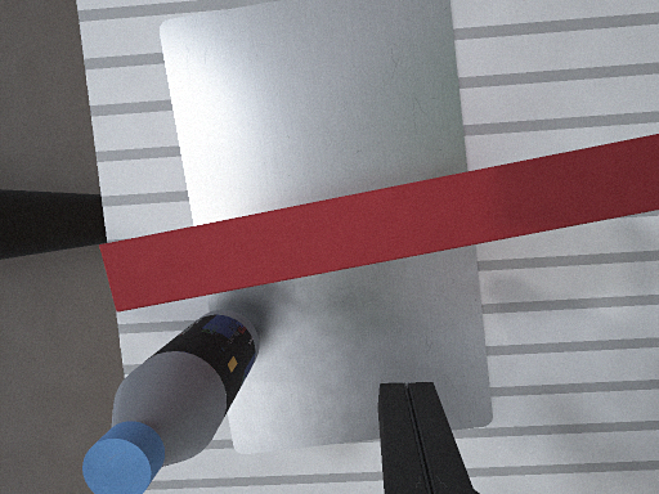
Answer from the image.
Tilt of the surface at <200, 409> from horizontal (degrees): 61 degrees
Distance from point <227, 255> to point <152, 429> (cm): 9.2 cm
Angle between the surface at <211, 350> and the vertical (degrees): 0 degrees
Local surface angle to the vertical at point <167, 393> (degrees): 29 degrees
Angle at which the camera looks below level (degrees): 84 degrees
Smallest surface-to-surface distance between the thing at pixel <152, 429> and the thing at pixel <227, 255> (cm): 4.0 cm
